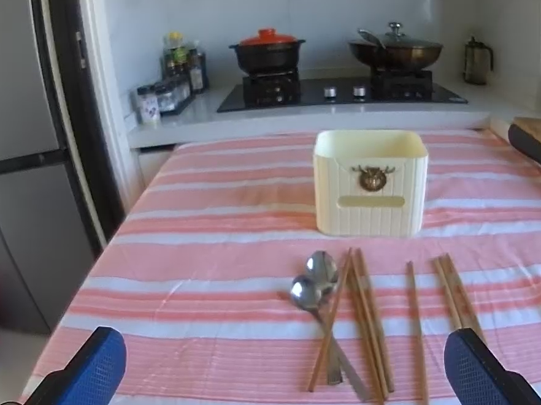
To bring the cream utensil box near [370, 175] to the middle of the view, should the image content be dragged right or left?
left
To move the cream utensil box near [370, 175] closer to the middle of the picture, which way would it have to go, right or left?
left
